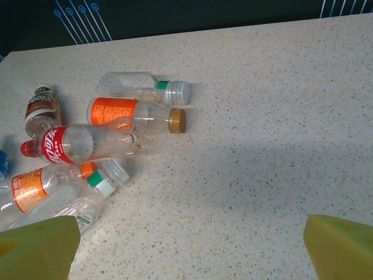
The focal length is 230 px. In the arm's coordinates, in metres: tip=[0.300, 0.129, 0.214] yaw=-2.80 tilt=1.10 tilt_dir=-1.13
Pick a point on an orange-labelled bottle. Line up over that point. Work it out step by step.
Orange-labelled bottle: at (133, 114)
Spot straight below the gripper: (228, 277)
Offset right in the picture ≈ -0.117 m
Offset up in the picture ≈ 0.216 m
Picture right, in the arm's axes = (cos(yaw), sin(yaw)) = (cos(-2.80), sin(-2.80)) = (-0.942, -0.335)
Picture up, in the arm's axes = (-sin(yaw), cos(yaw)) = (0.335, -0.942)
Move = offset right * picture right + offset up * picture up = -0.117 * (-0.942, -0.335) + 0.216 * (0.335, -0.942) = (0.183, -0.164) m
Goal = tip + move = (0.300, 0.129) + (0.183, -0.164) = (0.483, -0.035) m
Distance to move = sqrt(0.183^2 + (-0.164)^2) = 0.246 m
Lined up already (within 0.02 m)? 0.246 >= 0.02, so no
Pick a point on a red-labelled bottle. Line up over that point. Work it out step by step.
Red-labelled bottle: at (74, 141)
Spot straight below the gripper: (228, 277)
Offset right in the picture ≈ -0.204 m
Offset up in the picture ≈ 0.175 m
Picture right, in the arm's axes = (cos(yaw), sin(yaw)) = (cos(-2.80), sin(-2.80)) = (-0.942, -0.335)
Picture up, in the arm's axes = (-sin(yaw), cos(yaw)) = (0.335, -0.942)
Move = offset right * picture right + offset up * picture up = -0.204 * (-0.942, -0.335) + 0.175 * (0.335, -0.942) = (0.251, -0.097) m
Goal = tip + move = (0.300, 0.129) + (0.251, -0.097) = (0.551, 0.032) m
Distance to move = sqrt(0.251^2 + (-0.097)^2) = 0.269 m
Lined up already (within 0.02 m)? 0.269 >= 0.02, so no
